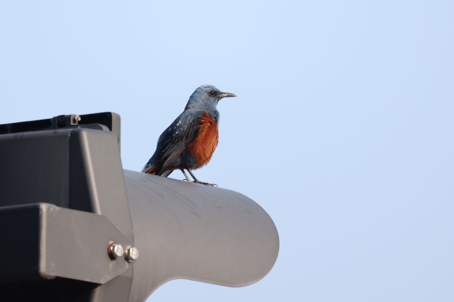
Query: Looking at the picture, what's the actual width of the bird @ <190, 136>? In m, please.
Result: approximately 0.08 m
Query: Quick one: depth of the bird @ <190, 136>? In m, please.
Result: approximately 1.38 m
